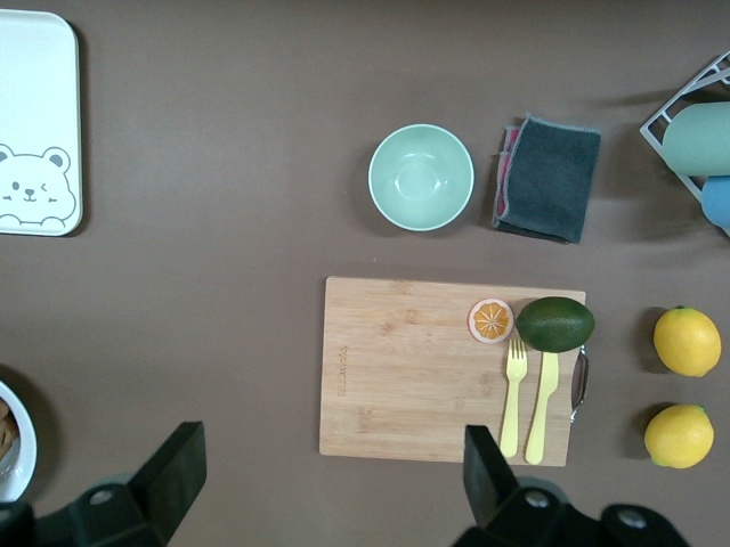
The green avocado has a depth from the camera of 50.1 centimetres.
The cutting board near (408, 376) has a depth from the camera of 56.9 centimetres.
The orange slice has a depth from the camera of 55.4 centimetres.
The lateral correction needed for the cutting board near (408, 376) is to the right.
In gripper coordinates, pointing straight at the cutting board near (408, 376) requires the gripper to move down.
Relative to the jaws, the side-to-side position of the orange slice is 16.9 centimetres to the right.
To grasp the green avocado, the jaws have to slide right.
